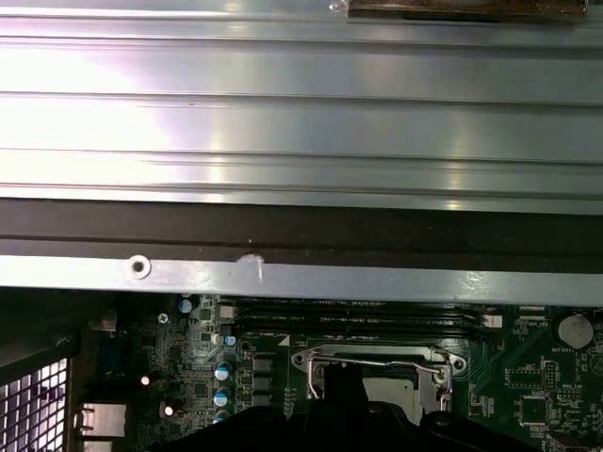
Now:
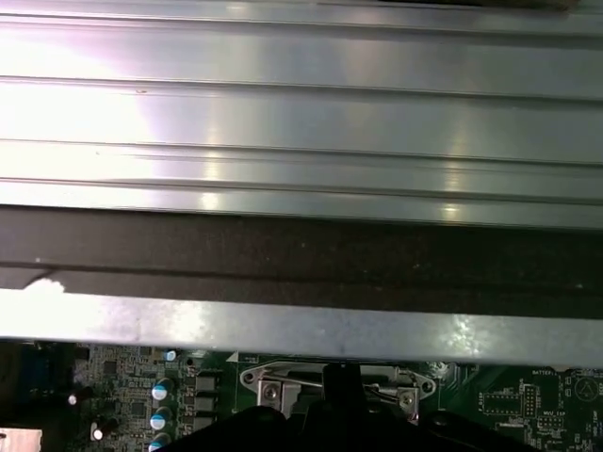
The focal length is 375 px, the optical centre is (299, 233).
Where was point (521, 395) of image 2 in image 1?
[542, 370]
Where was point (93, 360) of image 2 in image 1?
[159, 346]
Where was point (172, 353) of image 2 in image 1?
[232, 338]
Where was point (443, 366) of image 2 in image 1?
[472, 346]
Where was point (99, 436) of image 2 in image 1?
[170, 412]
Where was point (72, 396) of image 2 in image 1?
[144, 378]
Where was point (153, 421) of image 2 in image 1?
[216, 399]
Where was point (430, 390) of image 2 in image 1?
[461, 367]
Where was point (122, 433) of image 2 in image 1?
[187, 411]
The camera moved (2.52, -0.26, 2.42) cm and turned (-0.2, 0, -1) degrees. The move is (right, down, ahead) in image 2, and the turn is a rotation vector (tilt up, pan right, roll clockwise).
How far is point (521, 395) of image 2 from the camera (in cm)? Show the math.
In image 1: (542, 370)
Lens distortion: small
With the camera's turn undone = (542, 370) rotated by (0.2, 0, 1) degrees = (539, 373)
Disparity in y = 373 - 395 = -22 px
Pixels from centre = 373 - 233 = 140 px
Depth = (focal length × move down - pixels from centre × move ahead) / disparity = (375 × (-0.26) - 140 × 2.42) / (-22) = (-97.5 - 338.8) / (-22) = -436.3 / (-22) = 19.8 cm
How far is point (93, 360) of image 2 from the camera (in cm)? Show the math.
In image 1: (159, 346)
Lens distortion: small
With the camera's turn undone = (159, 346) rotated by (0.2, 0, 1) degrees = (157, 342)
Disparity in x = 157 - 93 = 64 px
Pixels from centre = 157 - 299 = -142 px
Depth = (focal length × move right - pixels from centre × move ahead) / disparity = (375 × 2.52 - (-142) × 2.42) / 64 = (945 - (-343.64)) / 64 = 1288.64 / 64 = 20.1 cm
